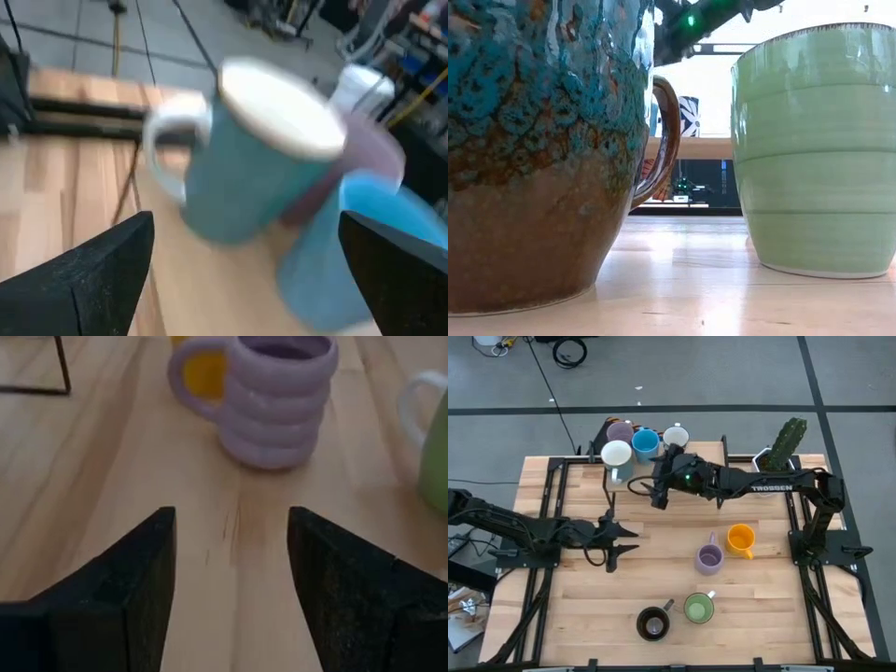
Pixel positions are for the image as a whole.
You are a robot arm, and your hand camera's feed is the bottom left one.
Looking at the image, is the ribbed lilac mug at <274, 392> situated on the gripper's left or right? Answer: right
